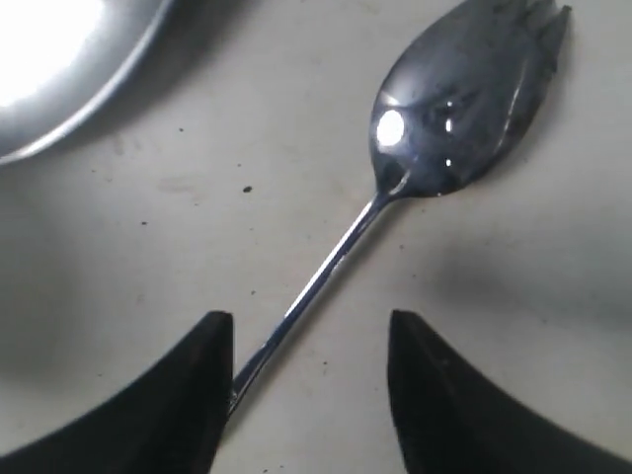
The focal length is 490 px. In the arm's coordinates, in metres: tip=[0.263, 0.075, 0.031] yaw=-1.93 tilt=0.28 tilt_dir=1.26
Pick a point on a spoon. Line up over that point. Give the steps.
Spoon: at (459, 98)
Where the gripper would land: (350, 264)
Error right in the picture ≈ 0.027 m
Error up in the picture ≈ 0.056 m
Picture right, in the arm's axes = (cos(yaw), sin(yaw)) = (cos(-1.93), sin(-1.93)) = (-0.352, -0.936)
Picture up, in the arm's axes = (-sin(yaw), cos(yaw)) = (0.936, -0.352)
Move = error right × picture right + error up × picture up = 0.027 × (-0.352, -0.936) + 0.056 × (0.936, -0.352) = (0.043, -0.045) m
Goal = tip + move = (0.263, 0.075) + (0.043, -0.045) = (0.306, 0.030) m
Length of the move = √(0.043² + (-0.045)²) = 0.062 m
Lined up to begin with (within 0.02 m)? 0.062 ≥ 0.02, so no
